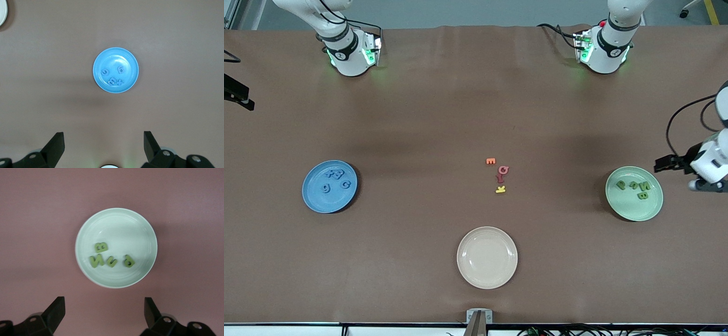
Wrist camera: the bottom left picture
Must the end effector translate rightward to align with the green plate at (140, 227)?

yes

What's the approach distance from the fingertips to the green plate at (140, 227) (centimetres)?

About 18.8 cm.

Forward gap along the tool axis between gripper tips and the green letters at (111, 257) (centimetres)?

19.4 cm in the pointing direction.

